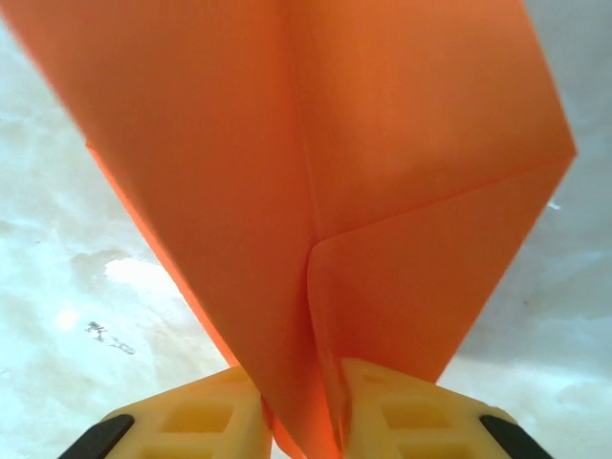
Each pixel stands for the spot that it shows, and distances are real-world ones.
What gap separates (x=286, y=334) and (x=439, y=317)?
4.0 centimetres

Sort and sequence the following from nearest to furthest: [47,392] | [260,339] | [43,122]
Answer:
[260,339] → [43,122] → [47,392]

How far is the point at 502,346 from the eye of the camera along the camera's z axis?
98 millimetres

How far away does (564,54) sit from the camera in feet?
0.249

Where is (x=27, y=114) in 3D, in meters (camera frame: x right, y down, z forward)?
(-0.071, -0.031, 0.095)

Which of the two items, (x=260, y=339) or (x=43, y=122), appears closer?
(x=260, y=339)

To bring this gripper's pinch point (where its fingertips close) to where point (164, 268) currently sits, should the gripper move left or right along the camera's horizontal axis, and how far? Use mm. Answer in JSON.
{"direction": "left", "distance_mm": 39}

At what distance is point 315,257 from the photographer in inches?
3.53

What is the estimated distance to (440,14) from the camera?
0.247ft

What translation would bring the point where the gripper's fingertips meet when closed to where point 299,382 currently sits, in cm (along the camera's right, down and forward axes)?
(-0.2, -0.3, -1.1)

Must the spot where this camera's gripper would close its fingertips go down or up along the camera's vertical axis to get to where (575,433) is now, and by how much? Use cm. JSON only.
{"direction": "down", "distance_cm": 2.0}

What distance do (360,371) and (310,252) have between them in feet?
0.094

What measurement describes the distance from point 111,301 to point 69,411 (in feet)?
0.163

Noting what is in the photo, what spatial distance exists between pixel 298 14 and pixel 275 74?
0.044ft

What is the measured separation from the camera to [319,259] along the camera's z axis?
9.0cm

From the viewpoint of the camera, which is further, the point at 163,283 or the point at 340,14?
the point at 163,283

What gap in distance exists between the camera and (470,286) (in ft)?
0.301

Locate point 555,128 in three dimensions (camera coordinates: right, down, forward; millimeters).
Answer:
(53, -22, 79)

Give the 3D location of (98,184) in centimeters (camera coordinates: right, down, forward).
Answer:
(-5.5, -1.3, 9.9)

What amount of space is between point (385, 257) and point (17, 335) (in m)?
0.118

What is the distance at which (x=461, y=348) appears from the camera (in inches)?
3.91

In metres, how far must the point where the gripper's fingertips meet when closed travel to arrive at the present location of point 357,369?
0.017

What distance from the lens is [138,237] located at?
0.102m

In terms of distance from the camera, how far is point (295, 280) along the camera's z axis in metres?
0.084

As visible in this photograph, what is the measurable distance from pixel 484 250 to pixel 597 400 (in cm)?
5.5

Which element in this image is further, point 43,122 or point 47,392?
point 47,392

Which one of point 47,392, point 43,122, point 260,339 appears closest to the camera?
point 260,339
